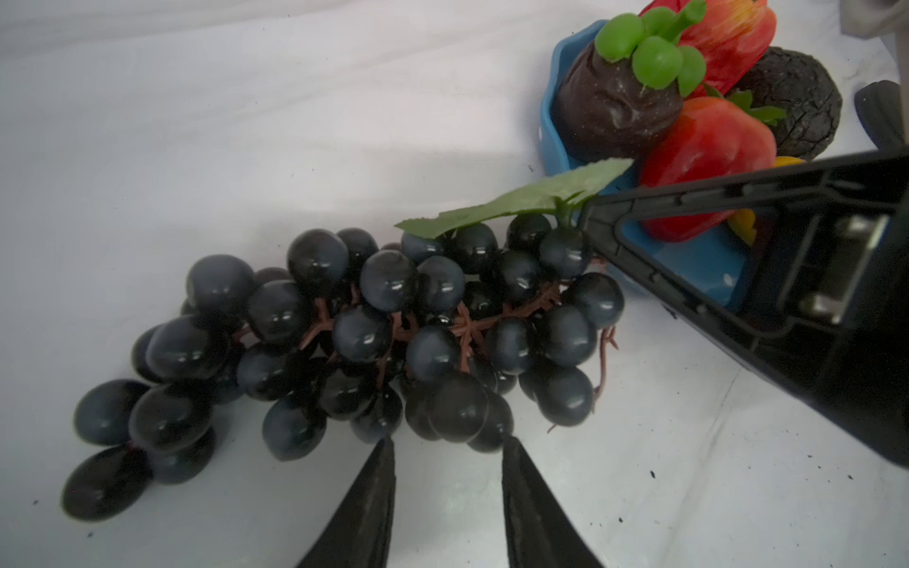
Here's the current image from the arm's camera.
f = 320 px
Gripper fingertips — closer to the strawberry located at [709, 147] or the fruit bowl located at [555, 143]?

Looking at the strawberry located at [709, 147] and the fruit bowl located at [555, 143], the one closer to the robot's fingers is the fruit bowl.

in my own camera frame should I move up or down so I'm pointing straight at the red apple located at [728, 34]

In image space, the end effector points at the red apple located at [728, 34] after moving up.

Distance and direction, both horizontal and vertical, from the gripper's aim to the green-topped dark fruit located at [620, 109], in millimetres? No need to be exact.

Before approaching the green-topped dark fruit located at [620, 109], the arm must first move 79mm to the right and 86mm up.

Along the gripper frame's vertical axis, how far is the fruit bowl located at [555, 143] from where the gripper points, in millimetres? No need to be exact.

The up/down offset of the fruit bowl located at [555, 143] from the tool axis, in the gripper's frame, is 71mm up.

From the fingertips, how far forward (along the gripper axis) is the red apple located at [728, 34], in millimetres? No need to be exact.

The axial distance from the jaws to the red apple located at [728, 34] is 131mm.

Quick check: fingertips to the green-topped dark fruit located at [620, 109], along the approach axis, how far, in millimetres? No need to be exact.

The green-topped dark fruit located at [620, 109] lies ahead of the gripper tips, along the gripper axis, by 102mm.

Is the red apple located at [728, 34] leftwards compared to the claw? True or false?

false

